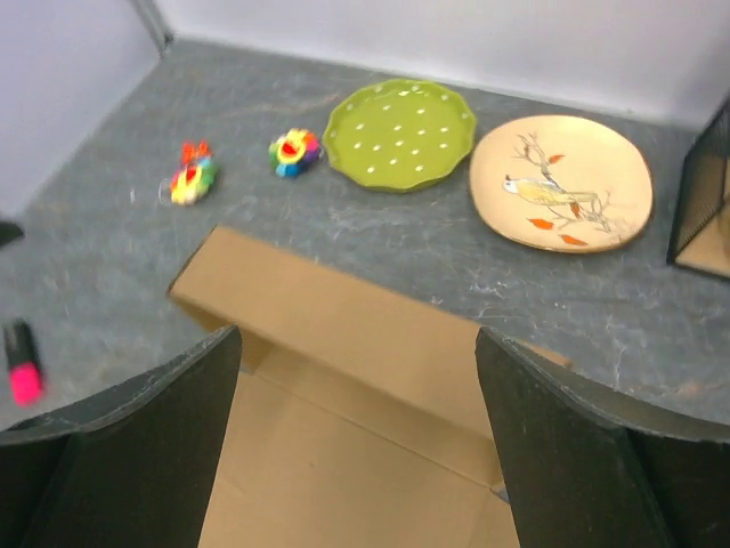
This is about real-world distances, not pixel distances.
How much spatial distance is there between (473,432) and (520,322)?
0.775ft

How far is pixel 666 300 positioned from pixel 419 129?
34.9cm

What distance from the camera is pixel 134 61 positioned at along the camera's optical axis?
2.559 feet

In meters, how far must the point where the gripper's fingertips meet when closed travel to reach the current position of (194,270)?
0.20

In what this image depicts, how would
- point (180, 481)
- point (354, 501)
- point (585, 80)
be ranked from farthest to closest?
point (585, 80) → point (354, 501) → point (180, 481)

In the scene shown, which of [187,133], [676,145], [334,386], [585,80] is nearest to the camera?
[334,386]

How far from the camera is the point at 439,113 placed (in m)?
0.60

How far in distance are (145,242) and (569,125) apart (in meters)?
0.55

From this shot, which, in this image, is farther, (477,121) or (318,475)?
(477,121)

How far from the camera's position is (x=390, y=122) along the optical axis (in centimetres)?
60.0

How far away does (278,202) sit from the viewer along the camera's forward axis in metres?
0.57

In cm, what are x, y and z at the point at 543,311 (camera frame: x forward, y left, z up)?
(45.6, -18.5, -3.7)

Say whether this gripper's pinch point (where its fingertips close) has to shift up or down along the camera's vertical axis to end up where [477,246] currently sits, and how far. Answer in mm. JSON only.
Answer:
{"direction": "up", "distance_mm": 54}

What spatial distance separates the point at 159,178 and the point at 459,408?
540mm

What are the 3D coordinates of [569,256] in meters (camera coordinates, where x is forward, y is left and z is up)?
(0.483, -0.225, 0.021)

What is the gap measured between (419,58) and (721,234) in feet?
1.46

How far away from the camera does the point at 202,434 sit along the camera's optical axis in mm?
114

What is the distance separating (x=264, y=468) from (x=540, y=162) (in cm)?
45.8

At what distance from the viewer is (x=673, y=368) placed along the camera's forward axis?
16.29 inches

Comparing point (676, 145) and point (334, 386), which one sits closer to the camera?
point (334, 386)

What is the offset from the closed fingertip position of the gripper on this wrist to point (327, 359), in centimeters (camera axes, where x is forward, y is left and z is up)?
(12.3, 1.9, -3.0)

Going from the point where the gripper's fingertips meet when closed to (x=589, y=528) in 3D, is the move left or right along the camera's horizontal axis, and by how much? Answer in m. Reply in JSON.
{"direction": "right", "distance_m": 0.041}

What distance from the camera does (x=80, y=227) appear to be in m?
0.59

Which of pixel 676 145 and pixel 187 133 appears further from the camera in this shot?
pixel 187 133

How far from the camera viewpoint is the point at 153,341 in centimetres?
49.3

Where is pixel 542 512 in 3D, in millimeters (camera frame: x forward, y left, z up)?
(96, -39, -51)

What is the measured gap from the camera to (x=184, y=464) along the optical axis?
0.334ft
